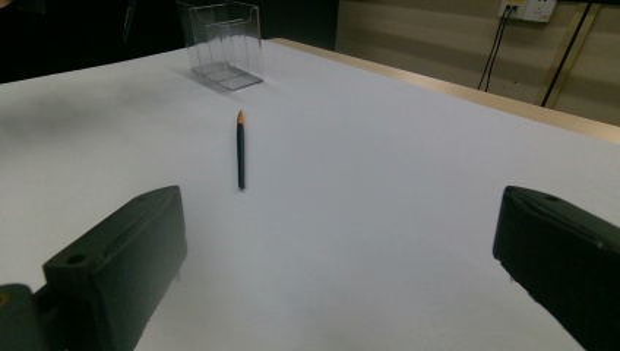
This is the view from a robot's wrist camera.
Estimate how far from the lens the spot at (597, 179) is.
Answer:
10.7 in
please estimate depth for the spot at (222, 285)
Answer:
7.7 in
Of the spot at (571, 173) and the spot at (272, 65), which sits deeper in the scene?
Answer:
the spot at (272, 65)
Between the spot at (214, 227) and the spot at (571, 173), how far is it?
Answer:
12.1 in
From where this photo was taken, how far away is the spot at (547, 19)?
Answer:
45.6 in
Please tell me the depth of the spot at (51, 253) as seen from the camera.
Answer:
8.4 in
How much distance lies between the spot at (597, 179) and the spot at (51, 253), point to point?
Answer:
17.0 in
